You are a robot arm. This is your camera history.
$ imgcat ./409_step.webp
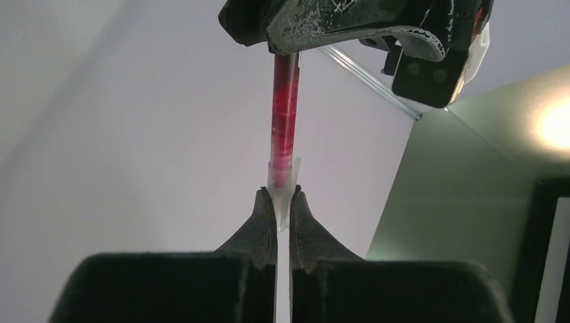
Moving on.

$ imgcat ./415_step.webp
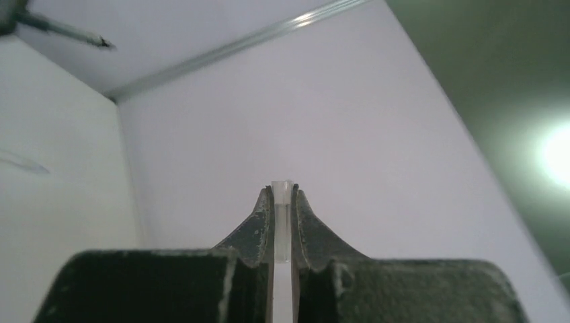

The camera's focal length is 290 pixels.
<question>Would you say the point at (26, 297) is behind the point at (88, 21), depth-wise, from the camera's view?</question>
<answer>Nope.</answer>
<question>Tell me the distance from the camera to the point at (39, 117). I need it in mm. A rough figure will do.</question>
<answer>603 millimetres.</answer>
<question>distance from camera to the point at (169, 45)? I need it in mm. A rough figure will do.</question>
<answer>871 millimetres.</answer>
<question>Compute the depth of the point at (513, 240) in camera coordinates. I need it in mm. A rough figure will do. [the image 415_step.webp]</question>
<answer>683 millimetres.</answer>
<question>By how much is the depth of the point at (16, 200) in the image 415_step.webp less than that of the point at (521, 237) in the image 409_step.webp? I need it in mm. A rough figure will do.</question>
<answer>830 millimetres.</answer>
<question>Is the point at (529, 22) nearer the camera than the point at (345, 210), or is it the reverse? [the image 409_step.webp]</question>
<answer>The point at (529, 22).</answer>
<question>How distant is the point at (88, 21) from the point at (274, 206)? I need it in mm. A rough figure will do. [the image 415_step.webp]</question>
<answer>863 millimetres.</answer>
